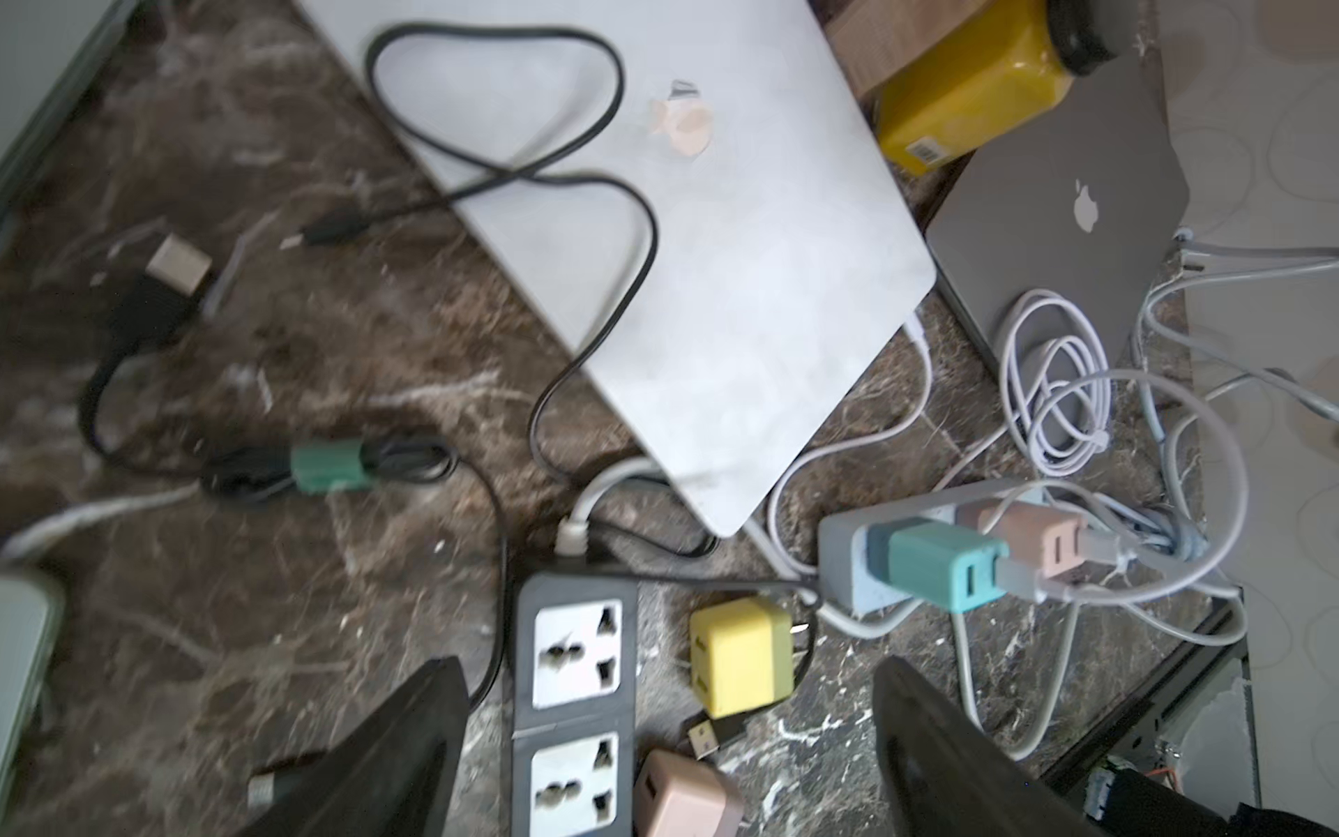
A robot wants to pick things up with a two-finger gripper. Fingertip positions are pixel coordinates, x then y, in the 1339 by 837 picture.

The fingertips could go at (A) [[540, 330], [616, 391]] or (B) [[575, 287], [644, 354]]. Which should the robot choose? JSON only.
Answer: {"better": "B", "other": "slips"}

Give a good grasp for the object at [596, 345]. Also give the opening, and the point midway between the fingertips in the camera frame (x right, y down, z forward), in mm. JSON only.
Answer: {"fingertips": [[600, 277], [649, 317]], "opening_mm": 26, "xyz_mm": [-16, -48, 200]}

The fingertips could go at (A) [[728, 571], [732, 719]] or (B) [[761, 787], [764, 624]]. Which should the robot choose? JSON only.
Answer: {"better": "A", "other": "finger_hits_object"}

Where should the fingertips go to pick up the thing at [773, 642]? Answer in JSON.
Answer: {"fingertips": [[723, 741], [740, 550]]}

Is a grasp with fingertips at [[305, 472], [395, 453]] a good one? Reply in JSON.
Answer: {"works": false, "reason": "too_narrow"}

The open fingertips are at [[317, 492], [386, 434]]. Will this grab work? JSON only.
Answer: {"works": false, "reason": "too_narrow"}

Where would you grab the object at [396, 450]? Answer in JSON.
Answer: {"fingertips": [[351, 408], [358, 515]]}

